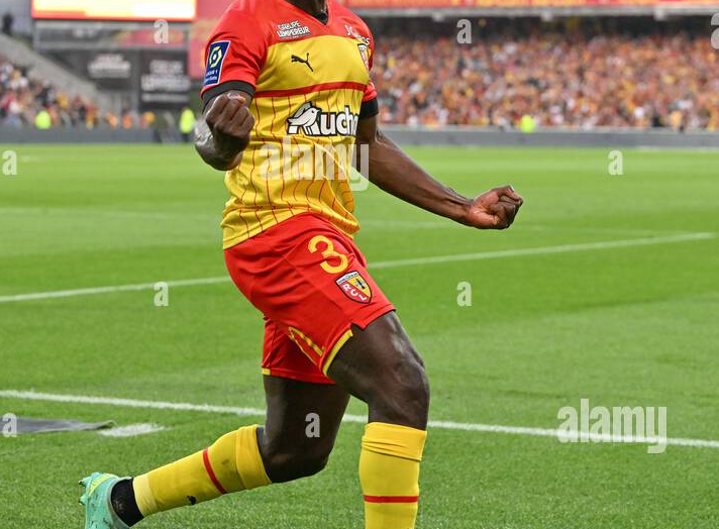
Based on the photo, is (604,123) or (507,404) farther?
(604,123)

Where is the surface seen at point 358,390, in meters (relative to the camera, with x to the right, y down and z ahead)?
(0.00, 0.35, 4.89)

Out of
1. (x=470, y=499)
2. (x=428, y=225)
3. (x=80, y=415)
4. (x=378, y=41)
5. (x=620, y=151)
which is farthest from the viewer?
(x=378, y=41)

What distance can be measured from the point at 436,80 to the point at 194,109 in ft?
31.8

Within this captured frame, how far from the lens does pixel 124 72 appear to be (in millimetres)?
65857

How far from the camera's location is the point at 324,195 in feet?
17.2

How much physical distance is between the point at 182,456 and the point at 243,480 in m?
2.18

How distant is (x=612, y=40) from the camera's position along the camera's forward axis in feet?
218

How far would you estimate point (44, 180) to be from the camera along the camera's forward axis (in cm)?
3314

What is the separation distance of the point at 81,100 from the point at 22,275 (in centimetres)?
5123

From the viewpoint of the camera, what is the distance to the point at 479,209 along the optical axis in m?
5.31

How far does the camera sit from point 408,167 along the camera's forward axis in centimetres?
565

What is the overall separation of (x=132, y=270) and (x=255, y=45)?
11538 mm

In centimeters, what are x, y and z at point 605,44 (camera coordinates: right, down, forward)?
(924, -826, 6648)

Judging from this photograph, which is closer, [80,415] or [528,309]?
[80,415]

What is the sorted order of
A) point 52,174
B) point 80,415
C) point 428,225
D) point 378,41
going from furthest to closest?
point 378,41
point 52,174
point 428,225
point 80,415

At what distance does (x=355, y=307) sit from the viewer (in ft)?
16.2

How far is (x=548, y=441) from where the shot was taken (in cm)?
807

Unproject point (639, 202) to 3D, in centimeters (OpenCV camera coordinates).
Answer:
(444, -99, 2811)

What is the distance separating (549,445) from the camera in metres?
7.97

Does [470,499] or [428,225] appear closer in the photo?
[470,499]

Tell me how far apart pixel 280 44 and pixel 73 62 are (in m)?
64.9

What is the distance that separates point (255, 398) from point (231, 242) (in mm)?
4113
